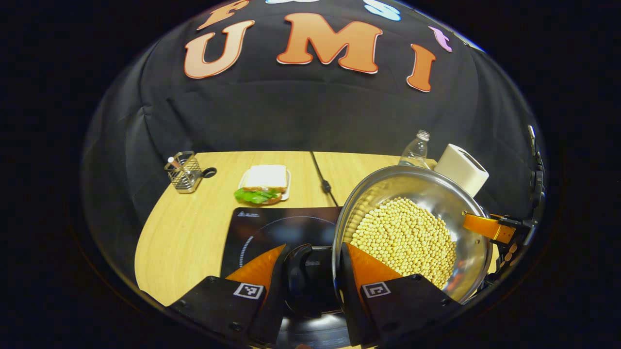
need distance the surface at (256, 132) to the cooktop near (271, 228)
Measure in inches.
approx. 17.1 inches
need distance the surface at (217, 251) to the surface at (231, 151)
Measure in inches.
approx. 18.0 inches
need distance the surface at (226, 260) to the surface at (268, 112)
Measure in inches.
approx. 20.1 inches
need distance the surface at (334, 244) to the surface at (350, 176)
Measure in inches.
approx. 15.5 inches
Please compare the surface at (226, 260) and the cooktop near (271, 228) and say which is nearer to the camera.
the surface at (226, 260)
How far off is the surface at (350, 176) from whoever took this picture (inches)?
approx. 19.2 inches
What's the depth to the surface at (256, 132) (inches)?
approx. 21.7 inches
